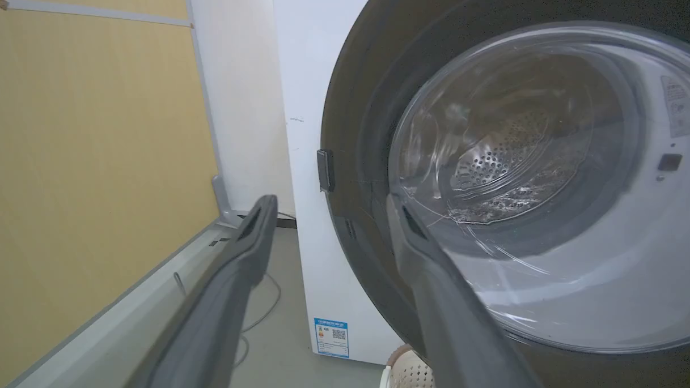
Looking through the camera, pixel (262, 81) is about 90.9 cm away.
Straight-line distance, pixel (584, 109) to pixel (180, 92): 99.1 cm.
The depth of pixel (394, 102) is 34.7 cm.
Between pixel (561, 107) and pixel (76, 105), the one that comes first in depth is pixel (561, 107).
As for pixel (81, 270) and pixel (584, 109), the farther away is pixel (81, 270).
